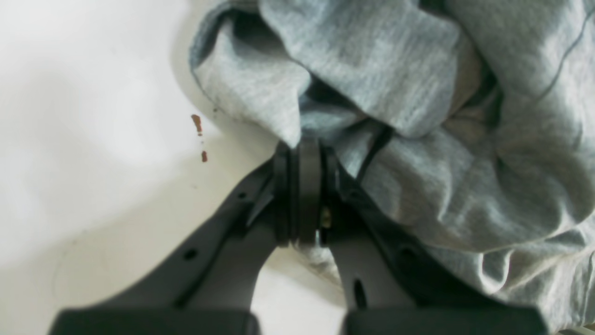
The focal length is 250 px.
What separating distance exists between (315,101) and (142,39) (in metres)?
0.09

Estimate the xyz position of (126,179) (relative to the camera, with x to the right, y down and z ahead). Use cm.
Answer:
(-8.3, 0.5, 11.8)

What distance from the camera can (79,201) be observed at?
115mm

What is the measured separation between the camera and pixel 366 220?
0.07 meters

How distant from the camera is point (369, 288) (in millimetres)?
70

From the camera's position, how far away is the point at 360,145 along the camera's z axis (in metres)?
0.13

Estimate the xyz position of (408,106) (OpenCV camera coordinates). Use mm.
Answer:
(50, -30, 119)

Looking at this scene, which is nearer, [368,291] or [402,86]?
[368,291]

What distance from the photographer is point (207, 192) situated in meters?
0.12

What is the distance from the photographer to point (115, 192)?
118 millimetres

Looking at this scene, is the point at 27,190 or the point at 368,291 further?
the point at 27,190

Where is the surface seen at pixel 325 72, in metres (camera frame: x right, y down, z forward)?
(0.010, -0.044, 0.114)

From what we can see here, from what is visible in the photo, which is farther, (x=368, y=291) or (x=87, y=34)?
(x=87, y=34)

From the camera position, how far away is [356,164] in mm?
127

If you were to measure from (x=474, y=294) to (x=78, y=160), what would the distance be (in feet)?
0.51

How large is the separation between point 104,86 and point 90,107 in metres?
0.01

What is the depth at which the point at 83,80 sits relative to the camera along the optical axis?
115 millimetres

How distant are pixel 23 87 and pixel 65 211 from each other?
5.9 cm

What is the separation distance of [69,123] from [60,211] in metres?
0.04

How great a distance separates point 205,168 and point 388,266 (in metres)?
0.10

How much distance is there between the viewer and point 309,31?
11.2 cm
